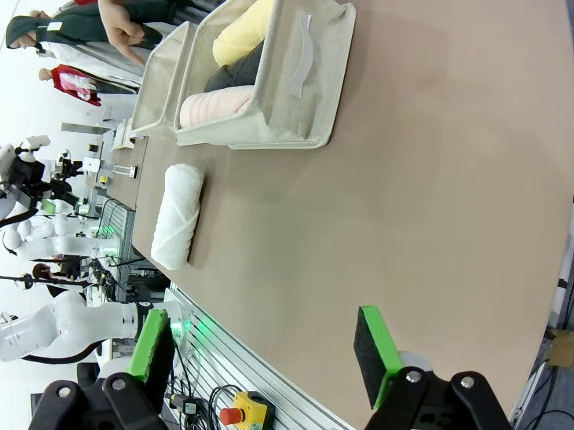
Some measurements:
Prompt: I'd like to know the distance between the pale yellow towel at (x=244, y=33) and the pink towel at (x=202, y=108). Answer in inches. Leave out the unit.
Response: 5.2

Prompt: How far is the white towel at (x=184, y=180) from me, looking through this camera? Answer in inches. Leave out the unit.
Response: 27.4

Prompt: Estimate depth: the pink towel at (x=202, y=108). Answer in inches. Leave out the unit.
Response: 20.6

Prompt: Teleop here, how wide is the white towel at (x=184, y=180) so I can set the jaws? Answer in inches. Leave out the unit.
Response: 3.1

